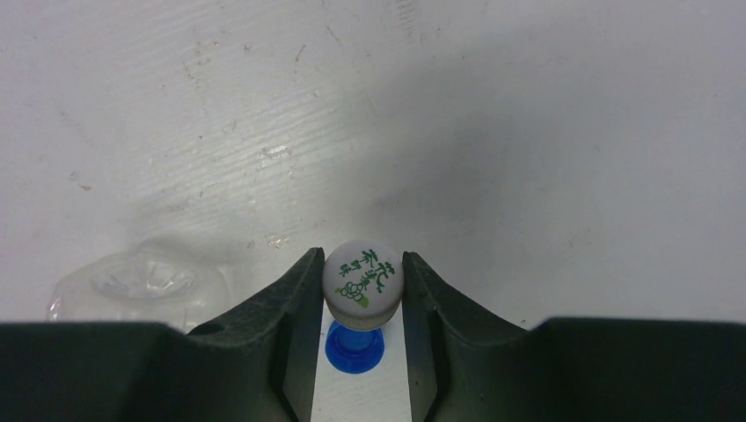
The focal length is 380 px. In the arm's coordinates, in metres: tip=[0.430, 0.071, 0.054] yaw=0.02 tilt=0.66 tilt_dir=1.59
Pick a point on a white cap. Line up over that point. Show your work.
White cap: at (363, 272)
Where the gripper would land: (362, 257)
Offset right in the image: about 0.001 m
Offset up in the image: about 0.001 m
Image right, in the arm's axes = (cos(yaw), sin(yaw)) = (cos(0.02), sin(0.02)) = (1.000, 0.020)
Image up, in the arm's axes = (-sin(yaw), cos(yaw)) = (-0.020, 1.000)
Move = offset right * image right + offset up * image up = 0.001 * (1.000, 0.020) + 0.001 * (-0.020, 1.000) = (0.001, 0.001) m
Target = tip + move = (0.430, 0.071) + (0.001, 0.001) = (0.431, 0.072) m
Distance to move = sqrt(0.001^2 + 0.001^2) = 0.001 m
Lined up to begin with (within 0.02 m)? 0.001 < 0.02, so yes
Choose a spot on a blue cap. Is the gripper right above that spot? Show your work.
Blue cap: at (355, 347)
Where the gripper would land: (362, 257)
Offset right in the image: about -0.004 m
Offset up in the image: about -0.065 m
Image right, in the arm's axes = (cos(yaw), sin(yaw)) = (cos(0.02), sin(0.02)) = (1.000, 0.020)
Image up, in the arm's axes = (-sin(yaw), cos(yaw)) = (-0.020, 1.000)
Move = offset right * image right + offset up * image up = -0.004 * (1.000, 0.020) + (-0.065) * (-0.020, 1.000) = (-0.003, -0.065) m
Target = tip + move = (0.430, 0.071) + (-0.003, -0.065) = (0.427, 0.006) m
Distance to move = sqrt((-0.003)^2 + (-0.065)^2) = 0.065 m
Lined up (within 0.02 m)? 0.065 >= 0.02, so no
